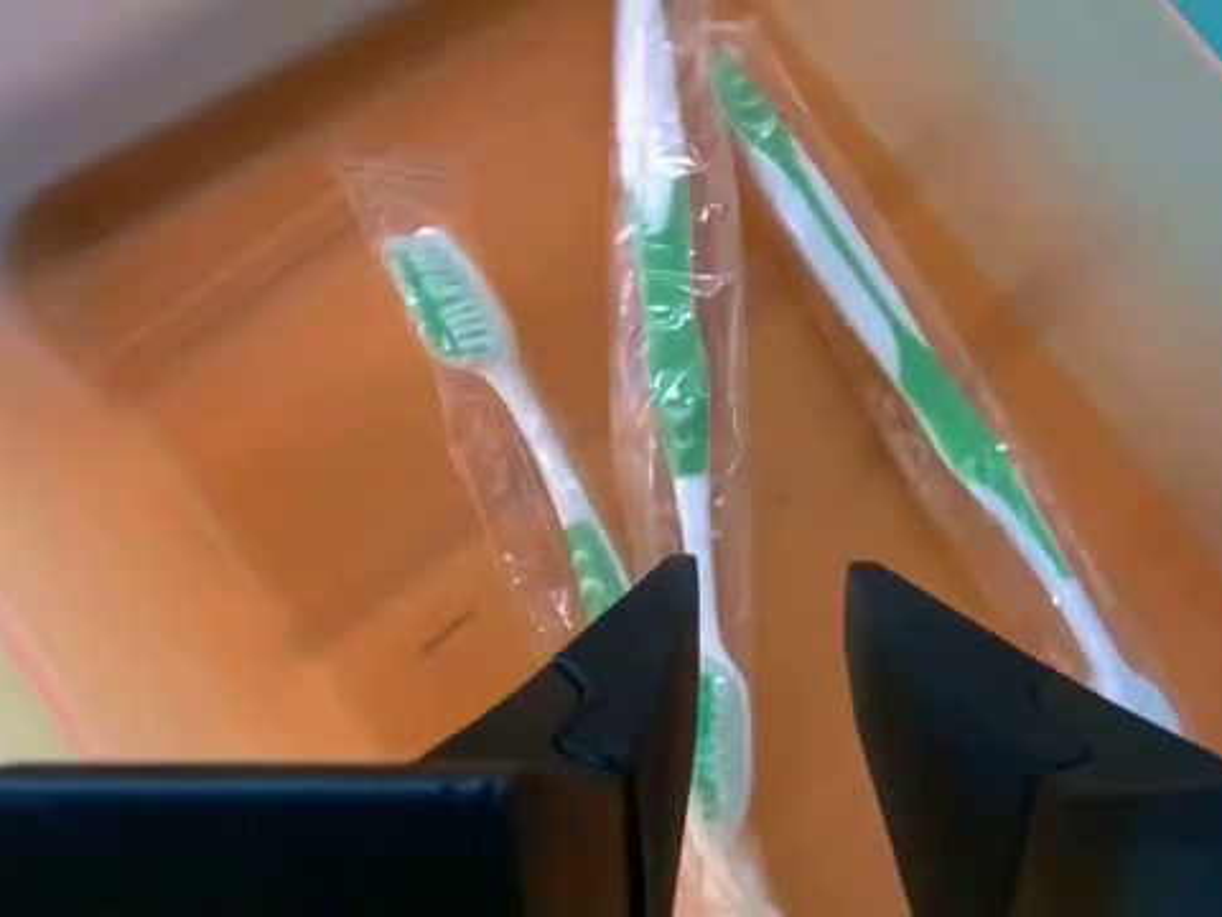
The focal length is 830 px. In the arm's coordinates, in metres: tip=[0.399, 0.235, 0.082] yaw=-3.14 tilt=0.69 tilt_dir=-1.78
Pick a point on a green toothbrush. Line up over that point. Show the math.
Green toothbrush: at (653, 156)
Going straight down, the gripper lands at: (709, 646)
Offset right in the picture ≈ -0.014 m
Offset up in the picture ≈ 0.097 m
Picture right, in the arm's axes = (cos(yaw), sin(yaw)) = (cos(-3.14), sin(-3.14)) = (-1.000, -0.002)
Picture up, in the arm's axes = (-sin(yaw), cos(yaw)) = (0.002, -1.000)
Move = offset right * picture right + offset up * picture up = -0.014 * (-1.000, -0.002) + 0.097 * (0.002, -1.000) = (0.014, -0.097) m
Goal = tip + move = (0.399, 0.235) + (0.014, -0.097) = (0.413, 0.138) m
Distance to move = sqrt(0.014^2 + (-0.097)^2) = 0.098 m
Lined up to begin with (within 0.02 m)? 0.098 >= 0.02, so no
